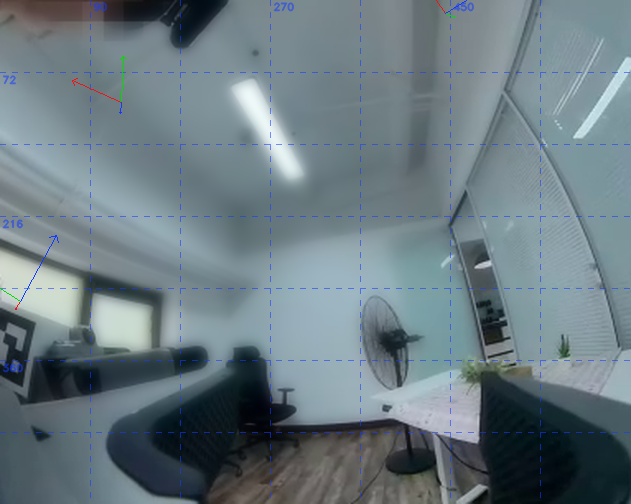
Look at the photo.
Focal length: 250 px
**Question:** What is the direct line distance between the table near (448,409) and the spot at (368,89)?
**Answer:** 9.4 feet

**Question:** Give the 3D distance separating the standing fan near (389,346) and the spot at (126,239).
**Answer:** 7.8 feet

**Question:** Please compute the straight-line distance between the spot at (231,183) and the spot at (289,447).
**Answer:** 11.2 feet

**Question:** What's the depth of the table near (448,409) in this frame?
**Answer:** 2.3 feet

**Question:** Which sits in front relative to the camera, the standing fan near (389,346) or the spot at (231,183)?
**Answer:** the standing fan near (389,346)

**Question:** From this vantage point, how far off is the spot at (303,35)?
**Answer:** 5.9 feet

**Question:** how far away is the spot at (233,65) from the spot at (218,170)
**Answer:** 5.0 feet

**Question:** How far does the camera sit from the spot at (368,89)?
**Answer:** 7.8 feet

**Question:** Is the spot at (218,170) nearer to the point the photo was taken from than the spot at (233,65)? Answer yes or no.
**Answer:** no

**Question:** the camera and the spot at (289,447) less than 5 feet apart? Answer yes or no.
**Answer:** no

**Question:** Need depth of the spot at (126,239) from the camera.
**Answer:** 6.2 feet

